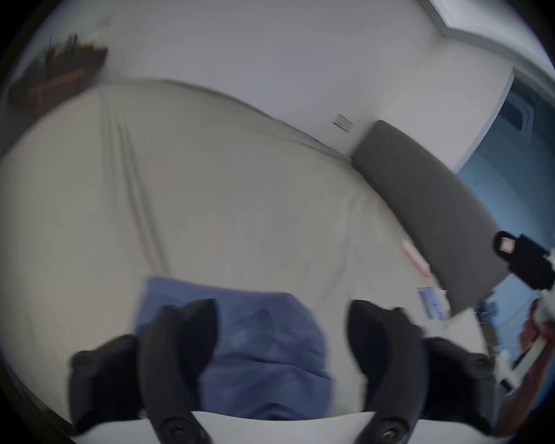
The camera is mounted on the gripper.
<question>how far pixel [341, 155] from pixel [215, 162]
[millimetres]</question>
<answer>1318 millimetres.</answer>
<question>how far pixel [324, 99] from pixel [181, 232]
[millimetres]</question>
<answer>1367 millimetres.</answer>
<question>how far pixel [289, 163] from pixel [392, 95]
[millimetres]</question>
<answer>1355 millimetres.</answer>
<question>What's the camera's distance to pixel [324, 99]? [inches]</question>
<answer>43.3 inches.</answer>
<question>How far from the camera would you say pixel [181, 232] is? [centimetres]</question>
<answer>26.9 centimetres.</answer>
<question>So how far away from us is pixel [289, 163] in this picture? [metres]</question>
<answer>0.677 metres.</answer>
